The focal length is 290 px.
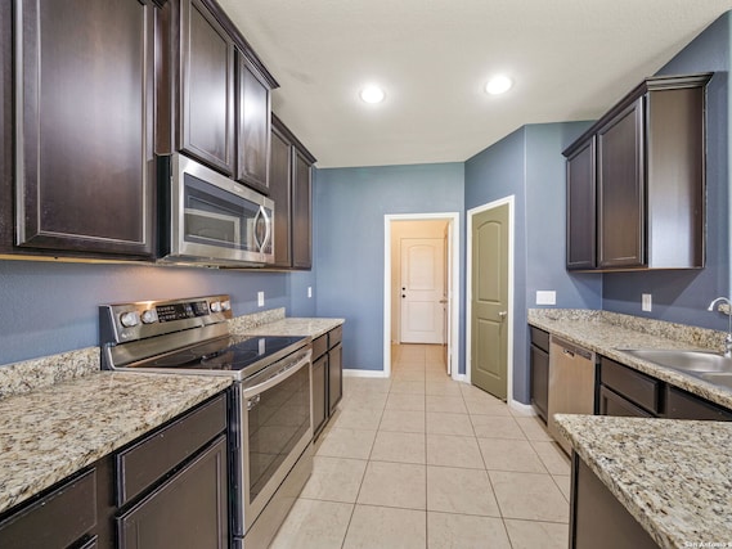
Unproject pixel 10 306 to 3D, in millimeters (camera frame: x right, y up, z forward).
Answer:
(-1184, -108, 1071)

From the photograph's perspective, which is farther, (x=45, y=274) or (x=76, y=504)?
(x=45, y=274)

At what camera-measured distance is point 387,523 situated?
1.53 metres

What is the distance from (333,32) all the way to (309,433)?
2.39 meters

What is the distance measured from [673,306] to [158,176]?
115 inches

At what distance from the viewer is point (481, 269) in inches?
125

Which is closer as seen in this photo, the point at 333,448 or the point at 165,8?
the point at 165,8

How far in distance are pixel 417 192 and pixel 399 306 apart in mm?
2550

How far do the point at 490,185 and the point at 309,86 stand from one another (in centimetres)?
198

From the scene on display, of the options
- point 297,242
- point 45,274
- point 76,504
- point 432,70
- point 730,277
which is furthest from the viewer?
point 297,242

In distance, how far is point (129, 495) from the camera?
82 centimetres

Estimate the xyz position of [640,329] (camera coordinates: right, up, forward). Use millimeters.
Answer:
(2000, -402, 2016)

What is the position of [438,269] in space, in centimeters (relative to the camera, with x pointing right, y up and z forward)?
(135, 9, 533)

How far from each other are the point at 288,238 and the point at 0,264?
150 cm

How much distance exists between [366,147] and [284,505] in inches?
120

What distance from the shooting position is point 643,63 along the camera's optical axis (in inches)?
71.5

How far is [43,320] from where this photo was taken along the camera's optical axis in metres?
1.15

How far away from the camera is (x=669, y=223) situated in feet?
5.37

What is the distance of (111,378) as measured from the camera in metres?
1.19

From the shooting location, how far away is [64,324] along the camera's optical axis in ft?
3.98

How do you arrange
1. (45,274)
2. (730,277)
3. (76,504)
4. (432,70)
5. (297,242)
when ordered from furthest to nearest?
1. (297,242)
2. (432,70)
3. (730,277)
4. (45,274)
5. (76,504)

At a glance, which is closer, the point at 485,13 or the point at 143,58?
the point at 143,58

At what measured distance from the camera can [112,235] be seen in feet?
3.50
